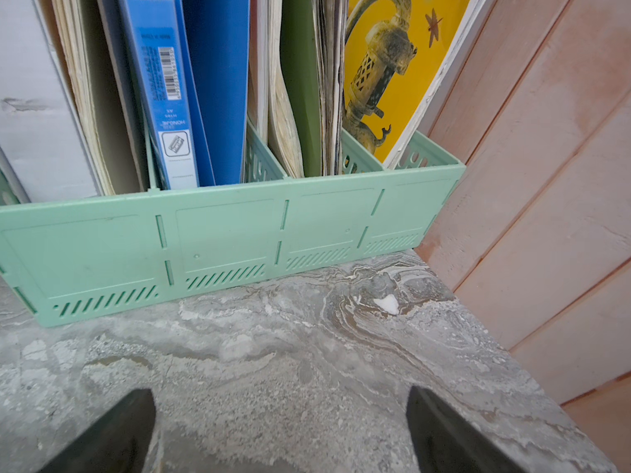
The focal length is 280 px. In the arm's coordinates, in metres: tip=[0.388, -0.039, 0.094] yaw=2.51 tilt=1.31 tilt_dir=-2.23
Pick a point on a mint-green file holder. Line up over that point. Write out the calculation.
Mint-green file holder: at (202, 240)
Spot straight below the gripper: (267, 470)
Error right in the image ≈ -0.052 m
Error up in the image ≈ 0.100 m
Image right, in the arm's axes = (cos(yaw), sin(yaw)) = (cos(2.51), sin(2.51)) = (-0.807, 0.590)
Image up, in the arm's axes = (-sin(yaw), cos(yaw)) = (-0.590, -0.807)
Move = error right * image right + error up * image up = -0.052 * (-0.807, 0.590) + 0.100 * (-0.590, -0.807) = (-0.017, -0.111) m
Target = tip + move = (0.388, -0.039) + (-0.017, -0.111) = (0.371, -0.150) m
Length of the move = sqrt((-0.017)^2 + (-0.111)^2) = 0.112 m
Lined up to begin with (within 0.02 m)? 0.112 >= 0.02, so no
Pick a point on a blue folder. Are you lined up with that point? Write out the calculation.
Blue folder: at (177, 85)
Spot straight below the gripper: (267, 470)
Error right in the image ≈ -0.060 m
Error up in the image ≈ 0.113 m
Image right, in the arm's axes = (cos(yaw), sin(yaw)) = (cos(2.51), sin(2.51)) = (-0.807, 0.590)
Image up, in the arm's axes = (-sin(yaw), cos(yaw)) = (-0.590, -0.807)
Move = error right * image right + error up * image up = -0.060 * (-0.807, 0.590) + 0.113 * (-0.590, -0.807) = (-0.018, -0.127) m
Target = tip + move = (0.388, -0.039) + (-0.018, -0.127) = (0.370, -0.166) m
Length of the move = sqrt((-0.018)^2 + (-0.127)^2) = 0.128 m
Lined up (within 0.02 m)? 0.128 >= 0.02, so no
